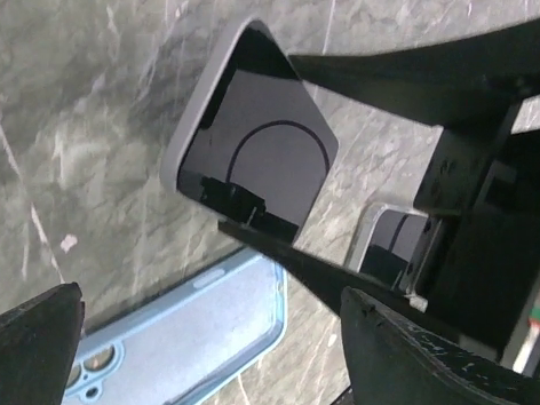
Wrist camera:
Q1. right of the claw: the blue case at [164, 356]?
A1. No

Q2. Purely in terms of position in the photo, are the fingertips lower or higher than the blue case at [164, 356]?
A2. Higher

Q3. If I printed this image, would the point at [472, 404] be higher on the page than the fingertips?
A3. No

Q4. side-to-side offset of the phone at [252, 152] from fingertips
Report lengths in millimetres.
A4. Right 15 millimetres

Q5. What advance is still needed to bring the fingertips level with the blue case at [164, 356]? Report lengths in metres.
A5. ~0.035 metres

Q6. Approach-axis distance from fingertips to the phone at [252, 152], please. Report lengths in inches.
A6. ~3.3 inches

